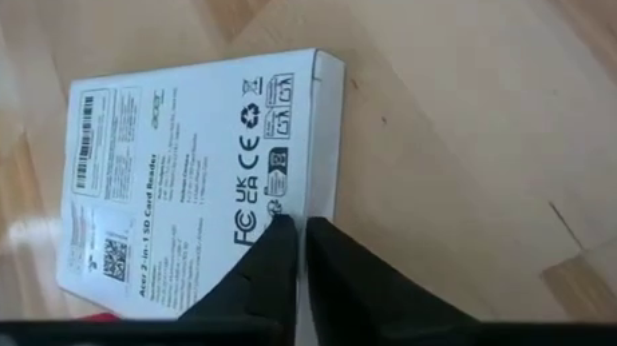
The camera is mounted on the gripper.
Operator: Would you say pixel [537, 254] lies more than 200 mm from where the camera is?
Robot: No
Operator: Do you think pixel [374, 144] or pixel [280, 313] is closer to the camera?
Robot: Pixel [280, 313]
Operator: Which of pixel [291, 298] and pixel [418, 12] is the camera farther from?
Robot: Pixel [418, 12]
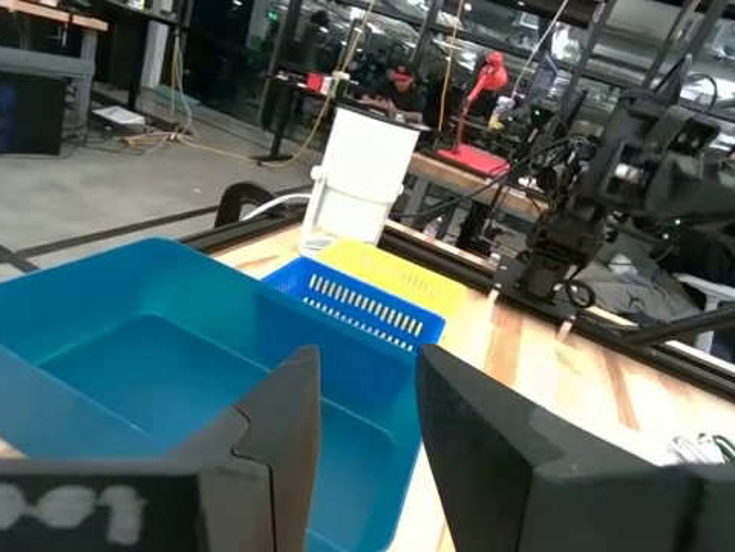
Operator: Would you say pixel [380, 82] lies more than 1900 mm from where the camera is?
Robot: Yes
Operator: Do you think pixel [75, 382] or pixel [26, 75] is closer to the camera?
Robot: Pixel [75, 382]
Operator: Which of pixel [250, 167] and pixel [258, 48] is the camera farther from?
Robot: Pixel [258, 48]
